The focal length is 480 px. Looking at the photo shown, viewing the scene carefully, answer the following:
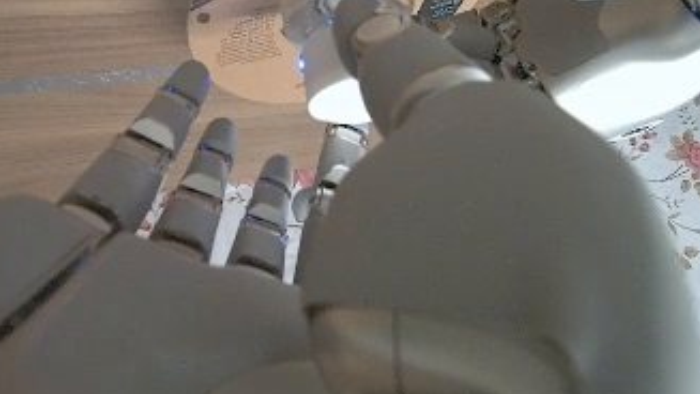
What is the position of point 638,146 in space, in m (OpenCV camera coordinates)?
(0.531, -0.092, 0.950)

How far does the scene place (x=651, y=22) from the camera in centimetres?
20.6

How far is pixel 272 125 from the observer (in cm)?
54.0

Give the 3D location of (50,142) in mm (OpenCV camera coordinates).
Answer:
(-287, -48, 422)

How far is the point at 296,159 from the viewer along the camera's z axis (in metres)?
0.654

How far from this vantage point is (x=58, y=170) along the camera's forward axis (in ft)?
1.545

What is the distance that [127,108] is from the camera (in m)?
0.414

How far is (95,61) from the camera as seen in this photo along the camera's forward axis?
346 millimetres

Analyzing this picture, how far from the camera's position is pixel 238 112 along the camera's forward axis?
487 millimetres

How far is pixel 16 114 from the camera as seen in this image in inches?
14.52

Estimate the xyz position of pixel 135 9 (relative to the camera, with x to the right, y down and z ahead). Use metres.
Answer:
(-0.152, -0.123, 0.314)

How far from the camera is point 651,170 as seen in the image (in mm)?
942
